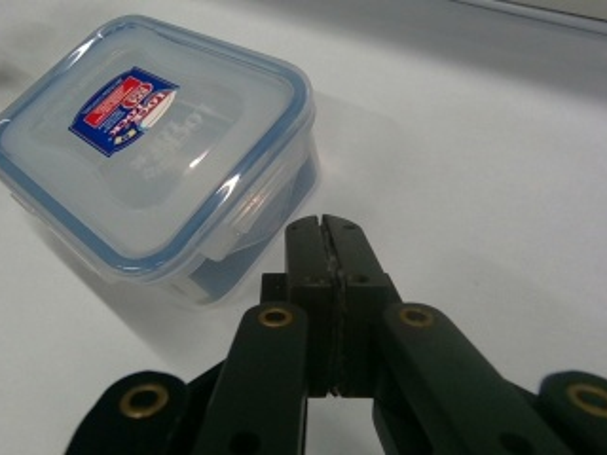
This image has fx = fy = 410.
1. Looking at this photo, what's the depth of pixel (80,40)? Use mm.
281 mm
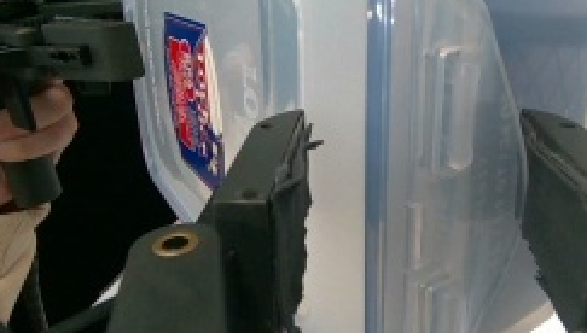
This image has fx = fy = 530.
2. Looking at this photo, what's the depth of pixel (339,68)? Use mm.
93 mm
